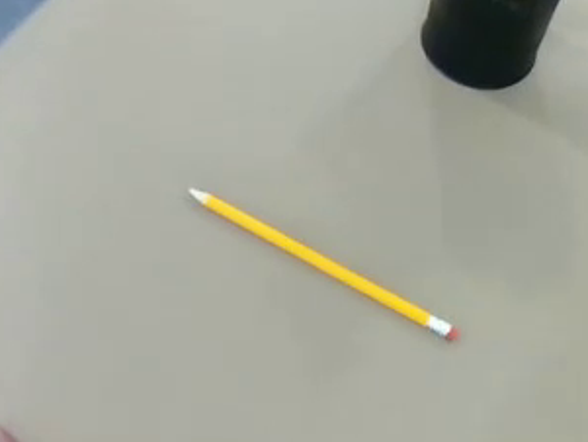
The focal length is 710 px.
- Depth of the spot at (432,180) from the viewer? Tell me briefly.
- Somewhere near 44.2cm.
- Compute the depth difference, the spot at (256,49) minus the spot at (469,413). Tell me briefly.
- Estimated 10.3cm.
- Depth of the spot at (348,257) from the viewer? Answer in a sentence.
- It's about 42.4cm away.
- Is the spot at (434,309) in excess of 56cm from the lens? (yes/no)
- no
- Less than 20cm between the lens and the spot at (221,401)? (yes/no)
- no
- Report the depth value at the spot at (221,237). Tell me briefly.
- Approximately 43.2cm.
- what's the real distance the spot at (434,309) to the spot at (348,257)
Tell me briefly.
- Just about 6.0cm.
